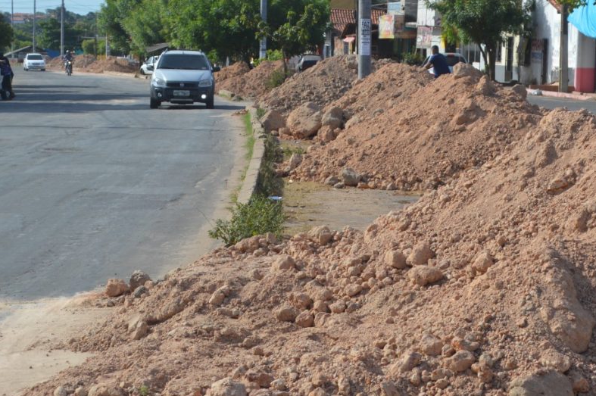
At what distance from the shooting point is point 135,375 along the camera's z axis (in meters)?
4.43

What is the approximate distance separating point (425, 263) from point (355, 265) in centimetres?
43

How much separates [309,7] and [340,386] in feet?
130

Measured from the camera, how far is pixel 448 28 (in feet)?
162

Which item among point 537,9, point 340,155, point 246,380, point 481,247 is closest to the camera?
point 246,380

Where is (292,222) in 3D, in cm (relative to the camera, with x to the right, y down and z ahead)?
(-5, 25, 978)

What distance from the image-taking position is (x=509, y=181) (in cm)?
651

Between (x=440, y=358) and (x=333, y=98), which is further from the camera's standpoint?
(x=333, y=98)

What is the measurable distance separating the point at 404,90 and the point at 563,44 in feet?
86.5

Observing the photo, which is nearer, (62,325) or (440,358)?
(440,358)

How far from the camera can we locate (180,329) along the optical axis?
515 centimetres

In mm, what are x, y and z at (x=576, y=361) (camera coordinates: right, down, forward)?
(1200, 705, 4246)

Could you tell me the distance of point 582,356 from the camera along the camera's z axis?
14.1 ft

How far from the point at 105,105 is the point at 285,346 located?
2758 centimetres

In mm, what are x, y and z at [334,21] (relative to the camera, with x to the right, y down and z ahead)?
(2657, -12913, 72480)

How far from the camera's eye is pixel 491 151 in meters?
12.9

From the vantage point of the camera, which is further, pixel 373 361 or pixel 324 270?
pixel 324 270

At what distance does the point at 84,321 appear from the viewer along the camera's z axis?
6268 millimetres

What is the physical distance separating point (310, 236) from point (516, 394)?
110 inches

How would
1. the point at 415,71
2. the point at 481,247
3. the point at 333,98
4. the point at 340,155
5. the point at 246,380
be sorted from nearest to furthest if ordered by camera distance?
1. the point at 246,380
2. the point at 481,247
3. the point at 340,155
4. the point at 415,71
5. the point at 333,98

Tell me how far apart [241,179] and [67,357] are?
8.09 metres

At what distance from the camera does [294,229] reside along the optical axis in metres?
9.38

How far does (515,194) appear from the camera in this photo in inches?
246
